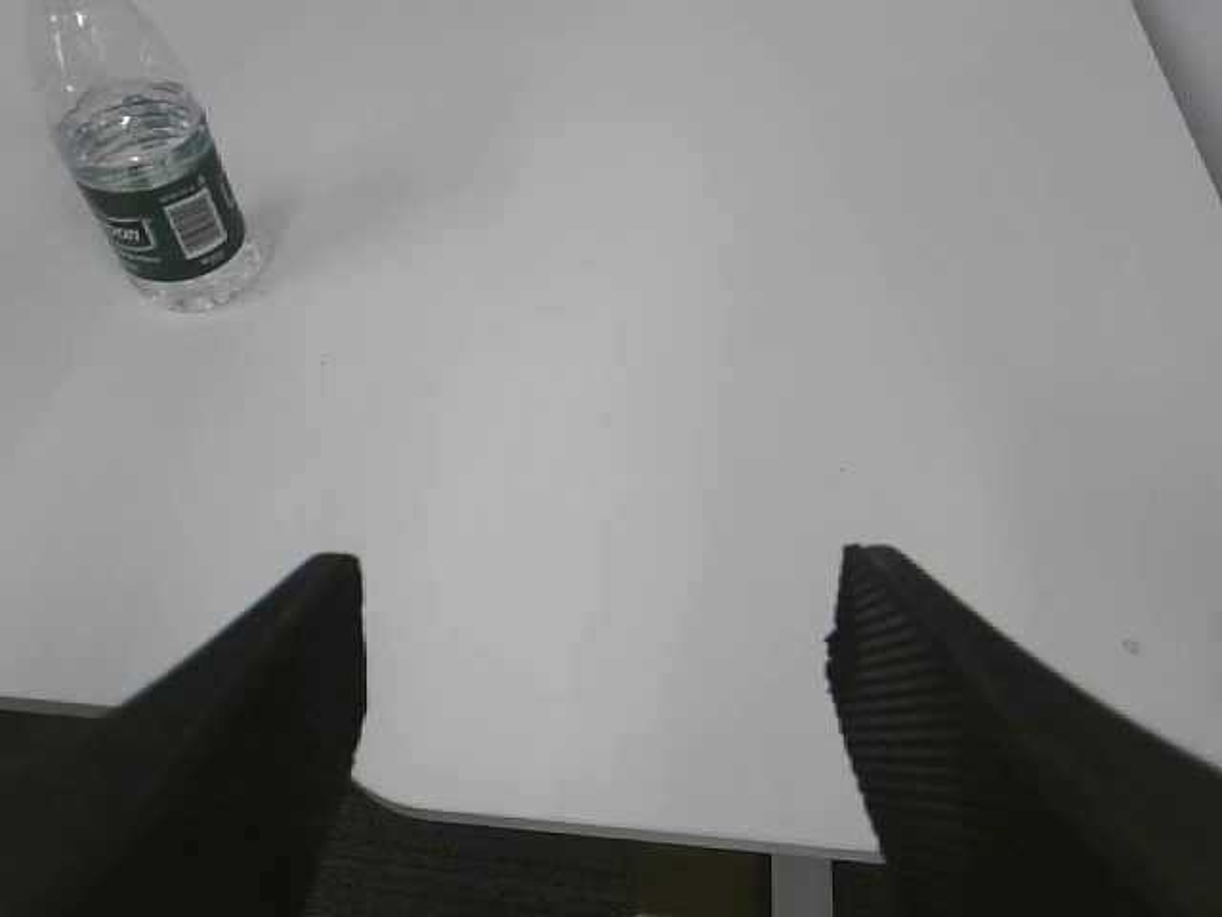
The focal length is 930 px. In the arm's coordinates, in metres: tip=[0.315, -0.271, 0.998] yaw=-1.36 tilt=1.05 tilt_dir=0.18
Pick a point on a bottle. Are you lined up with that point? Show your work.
Bottle: at (151, 182)
Where the gripper would land if lowered straight down: (550, 913)
Error right in the image ≈ -0.168 m
Error up in the image ≈ 0.251 m
Image right, in the arm's axes = (cos(yaw), sin(yaw)) = (cos(-1.36), sin(-1.36)) = (0.209, -0.978)
Image up, in the arm's axes = (-sin(yaw), cos(yaw)) = (0.978, 0.209)
Move = error right × image right + error up × image up = -0.168 × (0.209, -0.978) + 0.251 × (0.978, 0.209) = (0.210, 0.217) m
Target = tip + move = (0.315, -0.271) + (0.210, 0.217) = (0.525, -0.054) m
Distance to move = √(0.210² + 0.217²) = 0.302 m
Lined up (within 0.02 m)? 0.302 ≥ 0.02, so no
